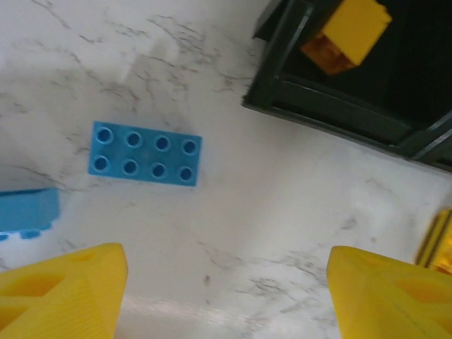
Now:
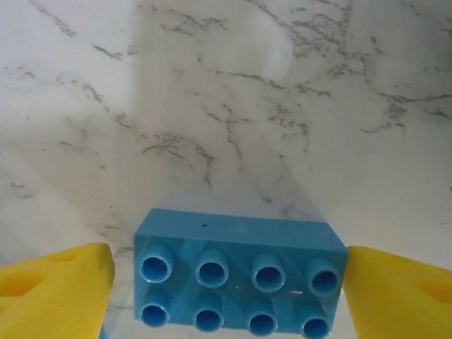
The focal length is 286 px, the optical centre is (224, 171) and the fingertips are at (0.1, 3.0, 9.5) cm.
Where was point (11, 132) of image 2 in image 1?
[21, 73]
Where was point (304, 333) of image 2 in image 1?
[180, 176]
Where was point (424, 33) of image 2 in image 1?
[237, 50]
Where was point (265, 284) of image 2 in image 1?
[160, 148]
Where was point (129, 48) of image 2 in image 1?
[98, 39]
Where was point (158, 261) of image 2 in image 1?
[106, 132]
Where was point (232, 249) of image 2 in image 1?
[144, 132]
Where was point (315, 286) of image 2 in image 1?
[185, 150]
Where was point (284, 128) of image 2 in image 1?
[175, 85]
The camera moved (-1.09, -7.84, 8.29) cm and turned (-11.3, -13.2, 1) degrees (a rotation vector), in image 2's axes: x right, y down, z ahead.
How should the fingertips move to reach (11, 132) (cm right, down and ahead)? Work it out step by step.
Same point in image 1: (21, 73)
Lens distortion: small
With the camera's turn undone = (21, 73) rotated by (11.3, 13.2, -1) degrees = (93, 25)
Parallax in y = 25 - 132 = -107 px
Pixels from centre = 25 - 171 = -146 px
Depth = (focal length * move down - pixels from centre * move ahead) / parallax = (286 * (-7.84) - (-146) * 8.29) / (-107) = (-2242.24 - (-1210.34)) / (-107) = -1031.9 / (-107) = 9.6 cm
Right of the camera = (x - centre x) * depth / focal length = (11 - 224) * 9.6 / 286 = -7.1 cm
Down from the camera = (y - centre y) * depth / focal length = (132 - 171) * 9.6 / 286 = -1.3 cm
Offset = (right, down, depth) - fingertips = (-7.1, -1.3, 9.6) - (0.1, 3.0, 9.5) = (-7.2, -4.3, 0.1) cm
Between the fingers? no
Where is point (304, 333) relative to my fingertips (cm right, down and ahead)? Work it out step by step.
Same point in image 1: (180, 176)
Lens distortion: small
With the camera's turn undone = (180, 176) rotated by (11.3, 13.2, -1) degrees = (246, 119)
Parallax in y = 119 - 333 = -214 px
Pixels from centre = 119 - 171 = -52 px
Depth = (focal length * move down - pixels from centre * move ahead) / parallax = (286 * (-7.84) - (-52) * 8.29) / (-214) = (-2242.24 - (-431.08)) / (-214) = -1811.16 / (-214) = 8.5 cm
Right of the camera = (x - centre x) * depth / focal length = (304 - 224) * 8.5 / 286 = 2.4 cm
Down from the camera = (y - centre y) * depth / focal length = (333 - 171) * 8.5 / 286 = 4.8 cm
Offset = (right, down, depth) - fingertips = (2.4, 4.8, 8.5) - (0.1, 3.0, 9.5) = (2.3, 1.8, -1.0) cm
Between the fingers? maybe
